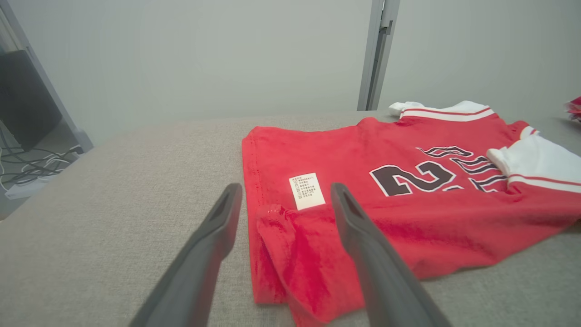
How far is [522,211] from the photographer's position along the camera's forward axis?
0.557 feet

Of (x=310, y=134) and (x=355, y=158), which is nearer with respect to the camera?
(x=355, y=158)

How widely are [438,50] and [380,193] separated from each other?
0.601m

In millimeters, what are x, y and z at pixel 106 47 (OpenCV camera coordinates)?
(-477, -291, 566)

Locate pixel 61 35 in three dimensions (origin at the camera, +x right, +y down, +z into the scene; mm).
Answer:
(-590, -319, 542)

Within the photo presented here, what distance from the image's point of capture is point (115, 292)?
166 mm

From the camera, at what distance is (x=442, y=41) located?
592 mm

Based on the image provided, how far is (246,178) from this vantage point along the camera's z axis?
25.5cm

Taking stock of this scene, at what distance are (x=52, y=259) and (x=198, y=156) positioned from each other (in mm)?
176

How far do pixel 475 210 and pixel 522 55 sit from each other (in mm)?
752

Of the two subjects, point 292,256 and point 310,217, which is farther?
point 310,217

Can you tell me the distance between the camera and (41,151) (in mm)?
1032

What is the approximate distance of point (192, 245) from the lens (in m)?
0.068

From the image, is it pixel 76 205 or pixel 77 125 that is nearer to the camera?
pixel 76 205

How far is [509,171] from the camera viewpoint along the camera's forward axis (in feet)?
0.729

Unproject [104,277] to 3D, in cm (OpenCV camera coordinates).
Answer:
(-15.0, 9.6, 17.5)

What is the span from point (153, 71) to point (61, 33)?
0.239 m

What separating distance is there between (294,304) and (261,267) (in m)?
0.036

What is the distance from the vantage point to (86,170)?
31.1 cm

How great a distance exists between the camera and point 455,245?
16.7cm

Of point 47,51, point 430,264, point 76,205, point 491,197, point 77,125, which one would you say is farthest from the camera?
point 77,125

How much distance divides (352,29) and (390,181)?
0.491m

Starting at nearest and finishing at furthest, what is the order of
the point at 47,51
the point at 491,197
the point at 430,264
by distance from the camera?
the point at 430,264, the point at 491,197, the point at 47,51
